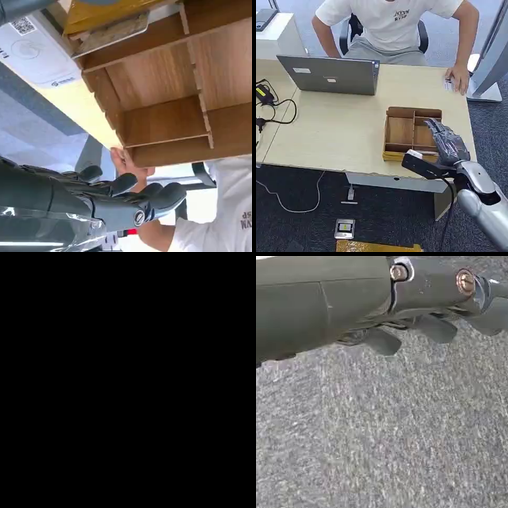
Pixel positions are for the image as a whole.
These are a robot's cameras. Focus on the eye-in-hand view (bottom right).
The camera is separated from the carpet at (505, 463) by 24.7 in.
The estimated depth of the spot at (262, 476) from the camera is 32.8 in.
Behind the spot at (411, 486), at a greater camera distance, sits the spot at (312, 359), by 10.4 in.
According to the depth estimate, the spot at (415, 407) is 30.0 in from the camera.
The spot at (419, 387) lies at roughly 30.8 in from the camera.
